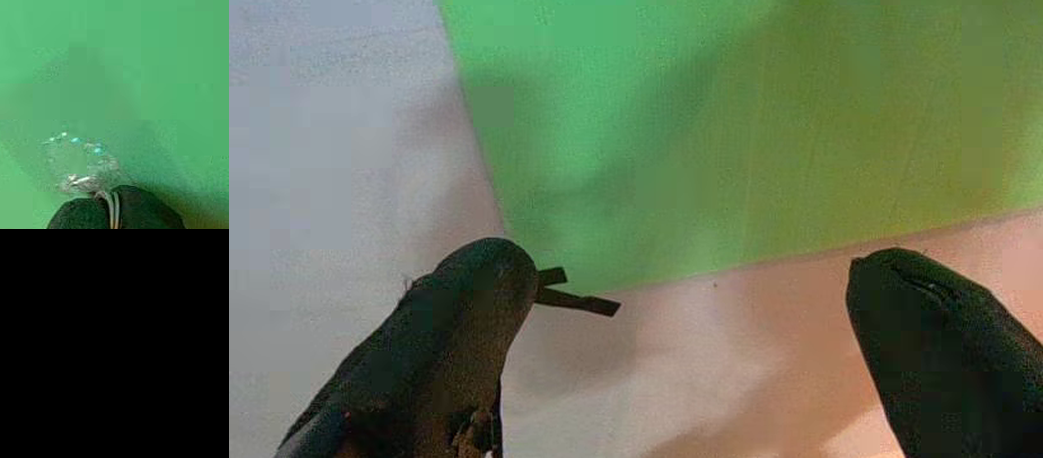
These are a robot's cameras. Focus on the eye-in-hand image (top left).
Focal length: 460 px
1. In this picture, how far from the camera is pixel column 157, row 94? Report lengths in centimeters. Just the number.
8.6
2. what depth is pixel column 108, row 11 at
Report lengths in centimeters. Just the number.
8.3
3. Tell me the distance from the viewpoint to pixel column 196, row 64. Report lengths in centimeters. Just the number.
7.9
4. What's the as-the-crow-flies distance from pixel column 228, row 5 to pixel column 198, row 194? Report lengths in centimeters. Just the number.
3.8
